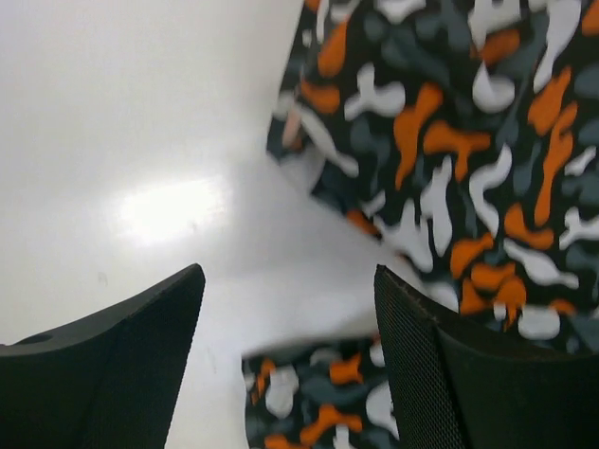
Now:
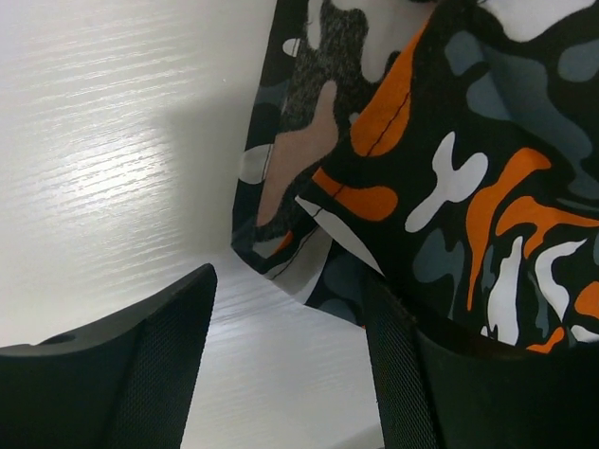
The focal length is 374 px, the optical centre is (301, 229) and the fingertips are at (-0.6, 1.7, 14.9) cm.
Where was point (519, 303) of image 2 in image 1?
[451, 207]
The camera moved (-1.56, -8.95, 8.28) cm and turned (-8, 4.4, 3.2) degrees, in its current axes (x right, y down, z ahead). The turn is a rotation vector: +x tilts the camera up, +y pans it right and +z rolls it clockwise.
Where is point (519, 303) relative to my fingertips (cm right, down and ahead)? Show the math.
Same point in image 1: (451, 207)
Lens distortion: small
Corrected for the turn = (451, 207) rotated by (8, -4.4, -3.2) degrees = (418, 148)
Shift in y = 148 − 303 = -155 px
Pixels from centre = 148 − 229 = -81 px
Depth = (focal length × move down − pixels from centre × move ahead) / shift = (374 × (-8.95) − (-81) × 8.28) / (-155) = (-3347.3 − (-670.68)) / (-155) = -2676.62 / (-155) = 17.3 cm
Right of the camera = (x − centre x) × depth / focal length = (519 − 301) × 17.3 / 374 = 10.1 cm
Down from the camera = (y − centre y) × depth / focal length = (303 − 229) × 17.3 / 374 = 3.4 cm
Offset = (right, down, depth) − fingertips = (10.1, 3.4, 17.3) − (-0.6, 1.7, 14.9) = (10.7, 1.7, 2.4) cm
Between the fingers? no
